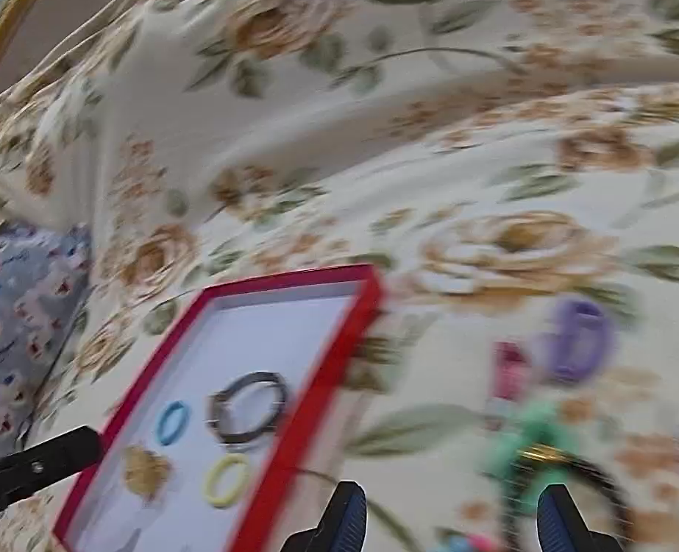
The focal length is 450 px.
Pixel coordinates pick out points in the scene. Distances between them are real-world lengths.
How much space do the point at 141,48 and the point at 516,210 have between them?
0.597m

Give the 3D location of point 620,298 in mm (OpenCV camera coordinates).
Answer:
(157, 7, 222)

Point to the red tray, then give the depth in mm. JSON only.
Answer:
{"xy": [320, 386], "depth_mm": 279}

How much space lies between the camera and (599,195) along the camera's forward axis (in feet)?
1.011

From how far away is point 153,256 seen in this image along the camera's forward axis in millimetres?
678

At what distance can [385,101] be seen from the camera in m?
0.508

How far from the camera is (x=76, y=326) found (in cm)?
75.8

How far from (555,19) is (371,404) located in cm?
44.4

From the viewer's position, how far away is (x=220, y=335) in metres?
0.425

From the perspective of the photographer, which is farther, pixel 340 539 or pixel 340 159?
pixel 340 159

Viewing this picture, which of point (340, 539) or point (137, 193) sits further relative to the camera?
point (137, 193)

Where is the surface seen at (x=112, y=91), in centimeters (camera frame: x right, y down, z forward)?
(-38.2, -31.4, 63.3)

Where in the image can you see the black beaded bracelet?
(618, 511)

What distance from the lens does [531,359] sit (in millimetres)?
224

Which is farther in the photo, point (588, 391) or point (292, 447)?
point (292, 447)

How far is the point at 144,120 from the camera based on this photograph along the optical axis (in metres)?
0.628

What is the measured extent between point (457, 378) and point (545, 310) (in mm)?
66

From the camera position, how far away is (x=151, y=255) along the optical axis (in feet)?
2.228

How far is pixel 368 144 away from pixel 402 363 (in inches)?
13.46
